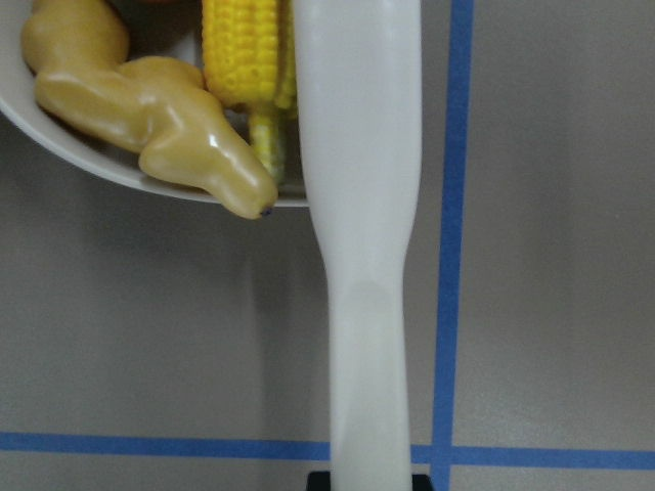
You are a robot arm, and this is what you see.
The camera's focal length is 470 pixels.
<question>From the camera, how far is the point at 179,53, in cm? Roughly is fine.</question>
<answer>I'd say 22 cm.</answer>
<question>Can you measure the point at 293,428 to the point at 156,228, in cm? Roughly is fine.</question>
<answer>Close to 12 cm.</answer>
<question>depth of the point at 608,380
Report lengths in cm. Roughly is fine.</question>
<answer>Depth: 23 cm.</answer>
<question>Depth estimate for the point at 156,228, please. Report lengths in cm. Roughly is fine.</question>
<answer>Looks like 23 cm.</answer>
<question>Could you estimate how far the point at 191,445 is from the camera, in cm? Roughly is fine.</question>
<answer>Approximately 24 cm.</answer>
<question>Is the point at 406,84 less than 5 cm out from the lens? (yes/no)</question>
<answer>no</answer>
